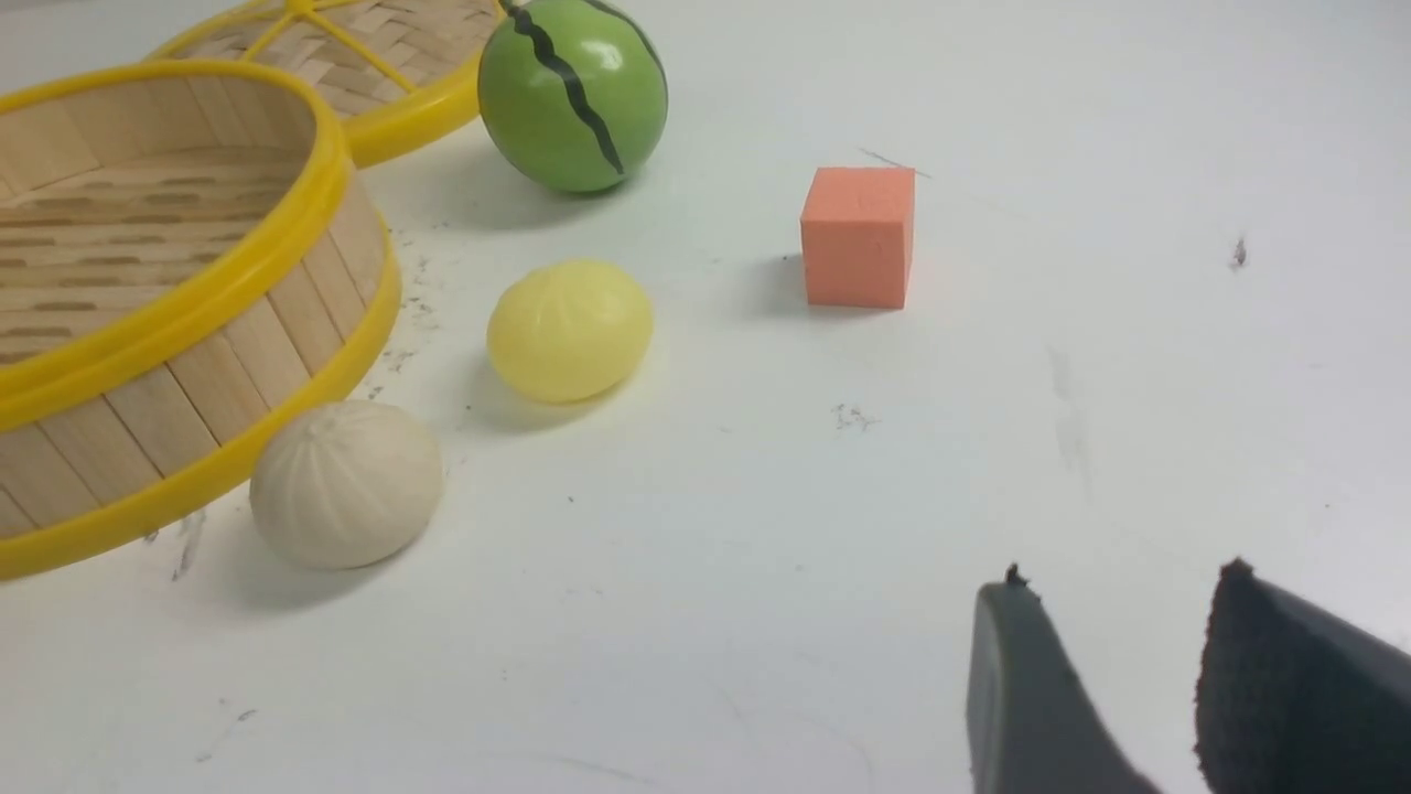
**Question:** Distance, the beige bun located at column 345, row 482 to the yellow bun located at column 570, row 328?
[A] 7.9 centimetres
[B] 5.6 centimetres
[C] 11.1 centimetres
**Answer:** A

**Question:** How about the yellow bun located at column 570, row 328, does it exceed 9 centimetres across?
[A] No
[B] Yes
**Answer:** A

